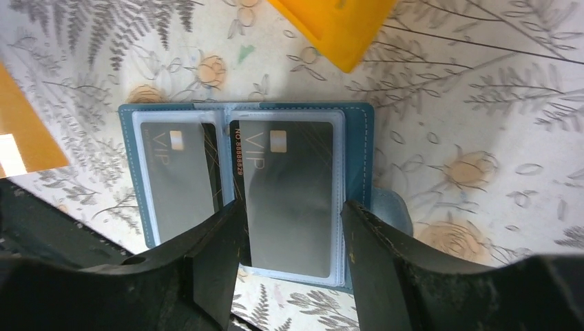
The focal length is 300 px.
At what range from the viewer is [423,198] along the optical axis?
0.142 metres

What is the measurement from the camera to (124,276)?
4.6 cm

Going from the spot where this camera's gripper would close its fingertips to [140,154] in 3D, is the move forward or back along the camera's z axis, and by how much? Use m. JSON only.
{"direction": "forward", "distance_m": 0.032}

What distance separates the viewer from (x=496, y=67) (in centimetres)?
11.9

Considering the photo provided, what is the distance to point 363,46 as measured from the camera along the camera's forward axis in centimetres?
9.6

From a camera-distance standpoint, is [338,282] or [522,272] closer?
[522,272]

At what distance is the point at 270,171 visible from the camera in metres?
0.155

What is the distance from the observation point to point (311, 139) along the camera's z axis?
0.144 m

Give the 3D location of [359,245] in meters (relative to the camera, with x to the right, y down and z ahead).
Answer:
(0.024, 0.028, 0.109)

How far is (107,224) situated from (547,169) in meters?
0.280

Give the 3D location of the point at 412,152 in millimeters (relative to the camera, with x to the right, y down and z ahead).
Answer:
(55, -8, 139)

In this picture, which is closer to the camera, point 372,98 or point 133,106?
point 372,98

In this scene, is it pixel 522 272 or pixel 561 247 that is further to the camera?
pixel 561 247

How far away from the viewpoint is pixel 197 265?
7.8cm

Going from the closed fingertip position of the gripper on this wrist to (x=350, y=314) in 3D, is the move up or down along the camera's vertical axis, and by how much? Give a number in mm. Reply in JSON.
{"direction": "down", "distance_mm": 68}

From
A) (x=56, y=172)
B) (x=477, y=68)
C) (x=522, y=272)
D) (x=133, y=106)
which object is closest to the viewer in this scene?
(x=522, y=272)

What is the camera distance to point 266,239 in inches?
6.56

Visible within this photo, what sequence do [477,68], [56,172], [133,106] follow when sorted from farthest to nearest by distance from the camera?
1. [56,172]
2. [133,106]
3. [477,68]

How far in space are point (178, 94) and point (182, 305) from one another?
140mm

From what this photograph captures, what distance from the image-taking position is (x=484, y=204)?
133mm

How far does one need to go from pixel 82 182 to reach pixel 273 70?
186mm

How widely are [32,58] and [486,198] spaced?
30.4 cm

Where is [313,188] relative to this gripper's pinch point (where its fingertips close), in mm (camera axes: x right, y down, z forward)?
(10, -8, 1)

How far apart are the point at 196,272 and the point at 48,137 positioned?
5.20 inches

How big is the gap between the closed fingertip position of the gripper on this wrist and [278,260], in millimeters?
39

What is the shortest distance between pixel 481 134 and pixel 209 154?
0.436ft

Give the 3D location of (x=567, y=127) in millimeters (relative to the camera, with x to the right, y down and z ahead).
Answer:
(107, -16, 115)
